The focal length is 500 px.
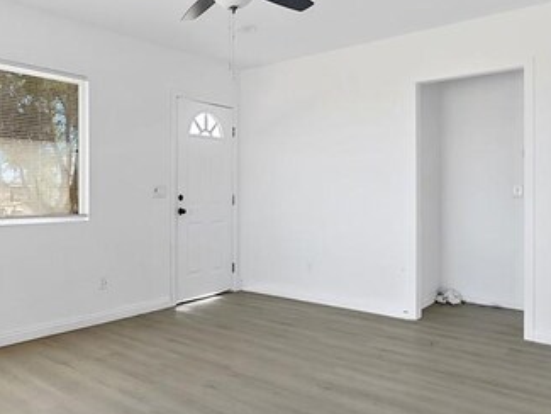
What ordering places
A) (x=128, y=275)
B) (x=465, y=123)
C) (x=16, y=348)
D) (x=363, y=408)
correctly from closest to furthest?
(x=363, y=408)
(x=16, y=348)
(x=128, y=275)
(x=465, y=123)

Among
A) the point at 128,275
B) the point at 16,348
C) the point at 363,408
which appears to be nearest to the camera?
the point at 363,408

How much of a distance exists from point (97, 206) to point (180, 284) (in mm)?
1322

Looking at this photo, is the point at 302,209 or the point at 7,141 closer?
the point at 7,141

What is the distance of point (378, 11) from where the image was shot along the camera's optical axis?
412 centimetres

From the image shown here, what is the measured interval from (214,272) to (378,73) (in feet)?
8.74

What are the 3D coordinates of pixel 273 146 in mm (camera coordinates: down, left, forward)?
(-681, 56, 5693)

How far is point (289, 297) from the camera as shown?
560 centimetres

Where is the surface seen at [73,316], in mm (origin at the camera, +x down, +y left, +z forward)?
(924, 1707, 4046)

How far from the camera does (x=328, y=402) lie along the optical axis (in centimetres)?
294

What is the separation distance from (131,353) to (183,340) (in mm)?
495

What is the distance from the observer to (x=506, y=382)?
11.2ft

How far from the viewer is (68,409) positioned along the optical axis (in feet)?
8.56

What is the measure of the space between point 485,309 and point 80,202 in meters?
3.97

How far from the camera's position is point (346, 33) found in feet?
15.3

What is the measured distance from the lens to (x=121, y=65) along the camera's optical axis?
438 centimetres

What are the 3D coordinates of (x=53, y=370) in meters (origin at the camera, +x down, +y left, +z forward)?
(1.07, 1.46, 3.14)

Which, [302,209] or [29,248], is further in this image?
[302,209]

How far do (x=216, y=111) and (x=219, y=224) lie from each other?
128cm

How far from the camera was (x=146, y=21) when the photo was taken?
13.3 ft

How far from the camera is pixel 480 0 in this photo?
13.3 ft

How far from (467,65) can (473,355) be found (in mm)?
2348
